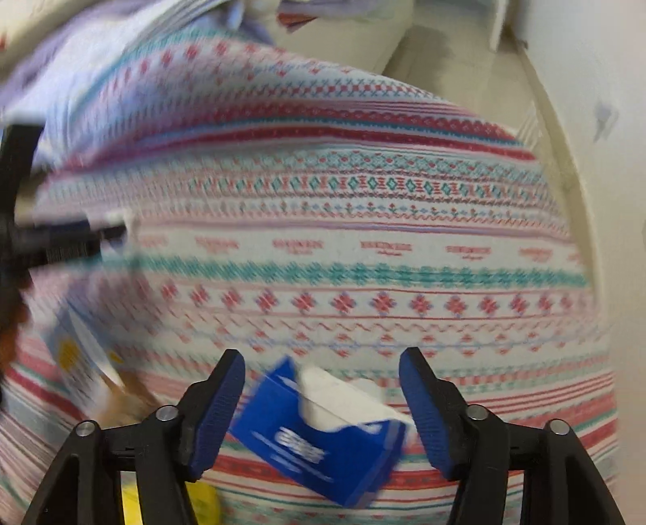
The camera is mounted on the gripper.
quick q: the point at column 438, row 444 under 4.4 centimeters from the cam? No.
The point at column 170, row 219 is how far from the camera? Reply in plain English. 24.0 centimeters or so.
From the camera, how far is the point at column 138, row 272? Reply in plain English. Estimated at 21.5 centimeters.
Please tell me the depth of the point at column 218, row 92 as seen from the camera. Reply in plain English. It's roughly 21.0 centimeters from the lens.
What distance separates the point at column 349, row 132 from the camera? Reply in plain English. That's 24.4 centimeters.
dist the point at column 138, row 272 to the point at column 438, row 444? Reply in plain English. I get 26.5 centimeters.
